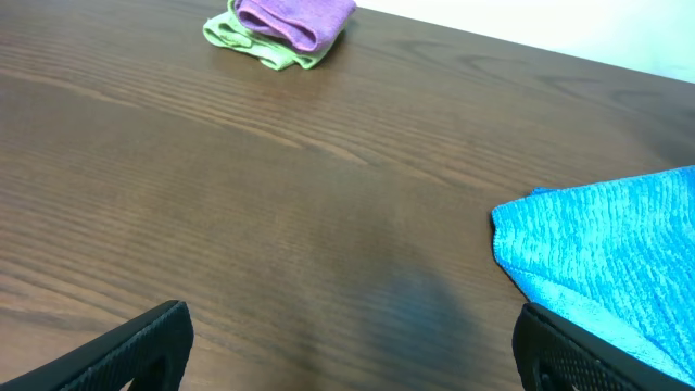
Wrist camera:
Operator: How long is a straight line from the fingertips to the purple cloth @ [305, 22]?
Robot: Around 355 mm.
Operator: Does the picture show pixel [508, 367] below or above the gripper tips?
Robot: Below.
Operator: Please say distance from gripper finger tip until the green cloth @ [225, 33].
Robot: Around 395 mm.
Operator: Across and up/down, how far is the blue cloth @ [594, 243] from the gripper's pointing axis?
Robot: 195 mm to the right / 84 mm down.
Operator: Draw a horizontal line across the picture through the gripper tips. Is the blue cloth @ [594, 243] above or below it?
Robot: Above.
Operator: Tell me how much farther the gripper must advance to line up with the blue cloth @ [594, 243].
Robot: Around 162 mm.
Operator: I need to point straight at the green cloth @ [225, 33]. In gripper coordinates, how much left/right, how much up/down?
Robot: 140 mm to the left / 63 mm up.
